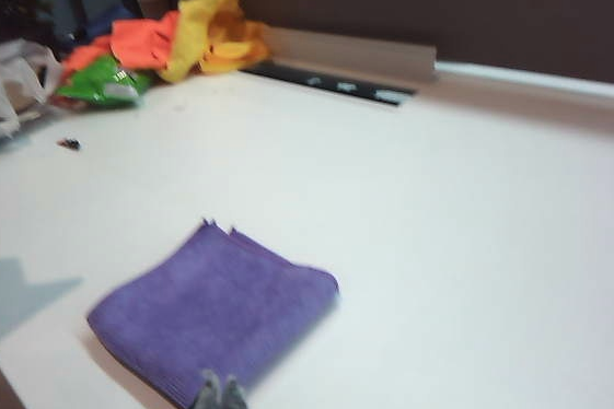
The estimated depth of the cloth @ (226, 304) from the camera is 40.9 cm.
The width of the cloth @ (226, 304) is 15.3 cm.
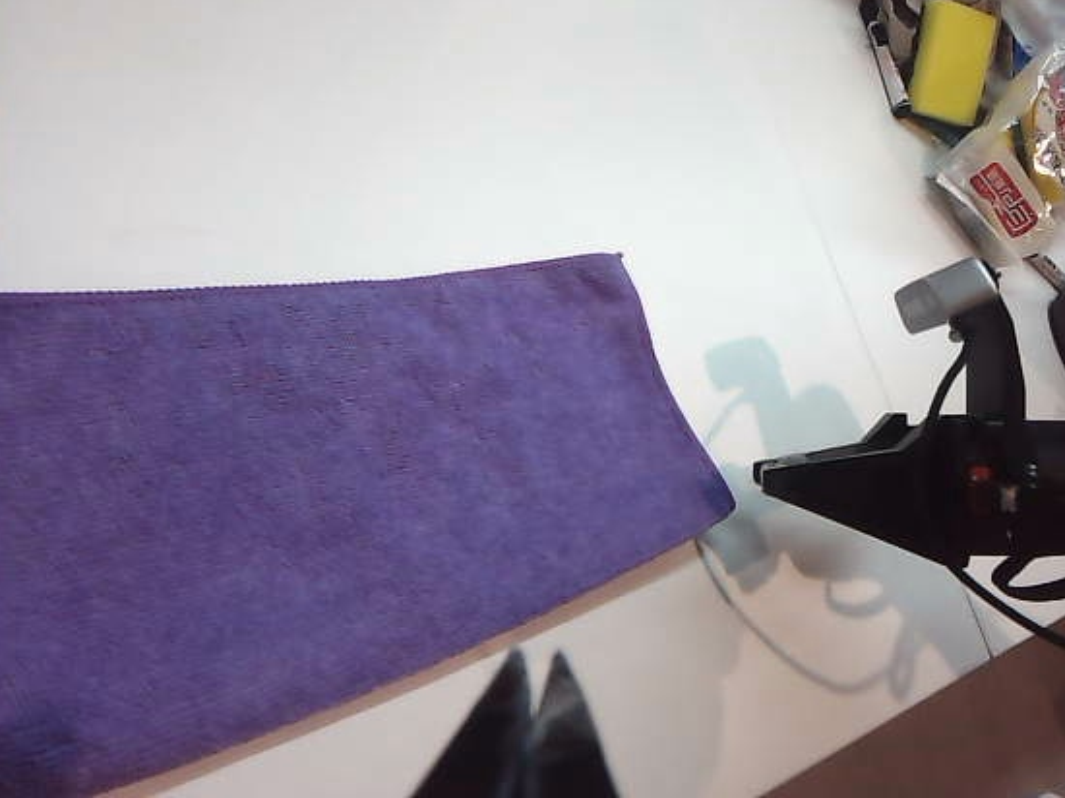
The estimated depth of the cloth @ (270, 498) from the camera is 29.4 cm.
The width of the yellow sponge @ (955, 31) is 7.2 cm.
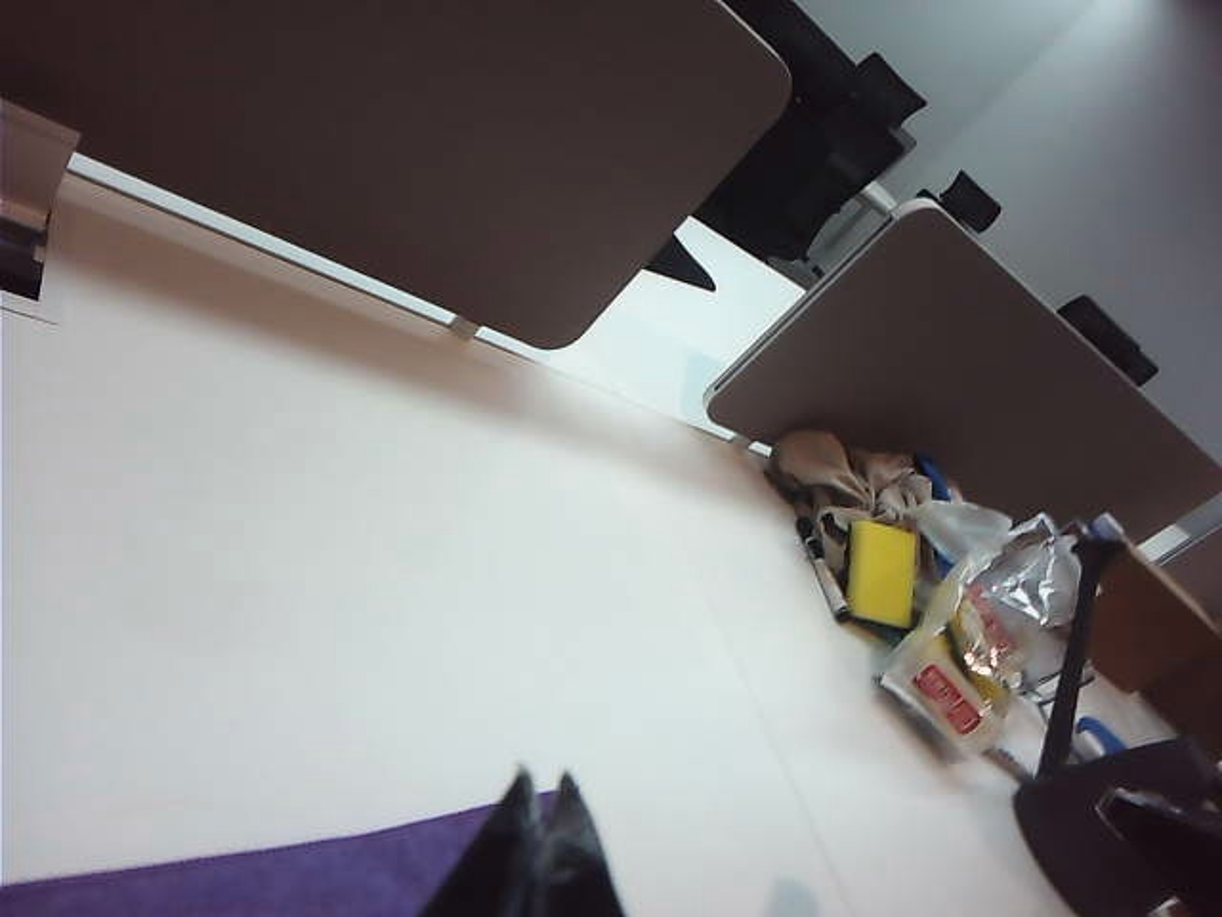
The estimated depth of the yellow sponge @ (881, 549) from the camera is 92.5 cm.
